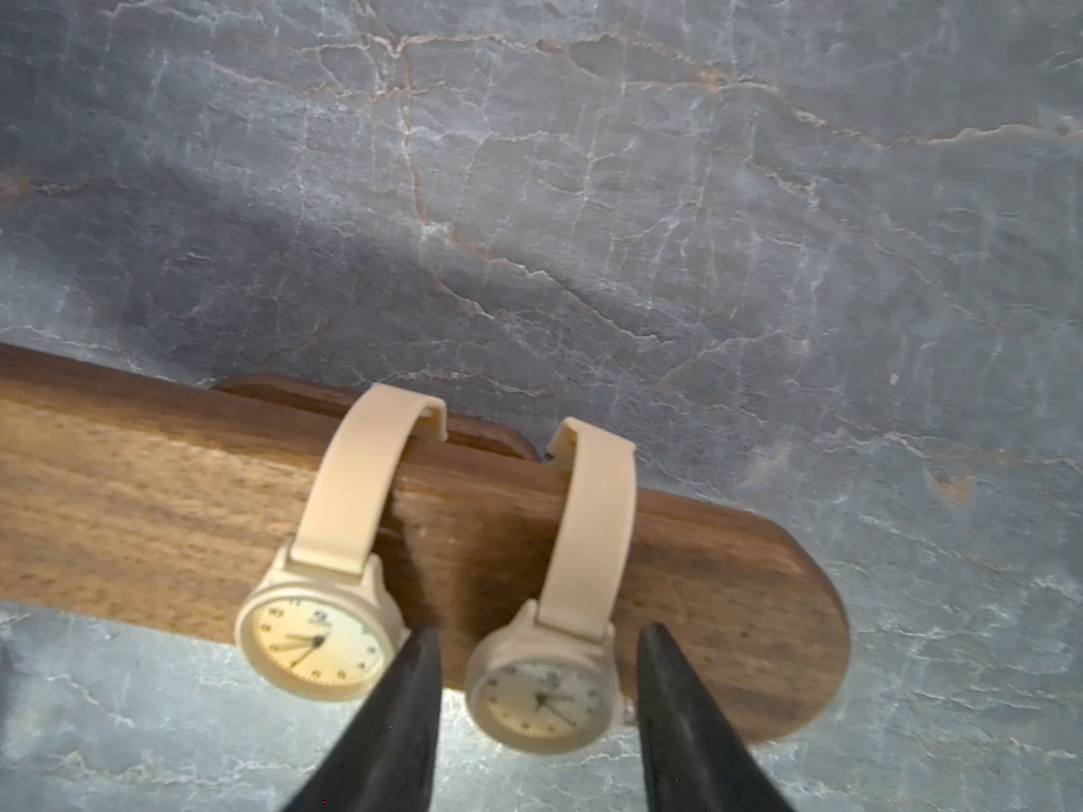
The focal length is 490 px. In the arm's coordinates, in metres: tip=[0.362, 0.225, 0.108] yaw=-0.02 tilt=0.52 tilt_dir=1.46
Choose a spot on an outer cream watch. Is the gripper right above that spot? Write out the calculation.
Outer cream watch: at (544, 701)
Spot straight below the gripper: (538, 658)
Error right in the picture ≈ 0.001 m
Error up in the picture ≈ -0.010 m
Picture right, in the arm's axes = (cos(yaw), sin(yaw)) = (cos(-0.02), sin(-0.02)) = (1.000, -0.020)
Picture up, in the arm's axes = (-sin(yaw), cos(yaw)) = (0.020, 1.000)
Move = error right · picture right + error up · picture up = 0.001 · (1.000, -0.020) + (-0.010) · (0.020, 1.000) = (0.001, -0.010) m
Target = tip + move = (0.362, 0.225) + (0.001, -0.010) = (0.363, 0.215) m
Length of the move = √(0.001² + (-0.010)²) = 0.010 m
Lined up (within 0.02 m)? 0.010 < 0.02, so yes
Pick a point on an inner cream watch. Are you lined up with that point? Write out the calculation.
Inner cream watch: at (320, 647)
Spot straight below the gripper: (538, 658)
Error right in the picture ≈ -0.043 m
Error up in the picture ≈ 0.001 m
Picture right, in the arm's axes = (cos(yaw), sin(yaw)) = (cos(-0.02), sin(-0.02)) = (1.000, -0.020)
Picture up, in the arm's axes = (-sin(yaw), cos(yaw)) = (0.020, 1.000)
Move = error right · picture right + error up · picture up = -0.043 · (1.000, -0.020) + 0.001 · (0.020, 1.000) = (-0.043, 0.002) m
Target = tip + move = (0.362, 0.225) + (-0.043, 0.002) = (0.319, 0.227) m
Length of the move = √((-0.043)² + 0.002²) = 0.043 m
Lined up (within 0.02 m)? 0.043 ≥ 0.02, so no
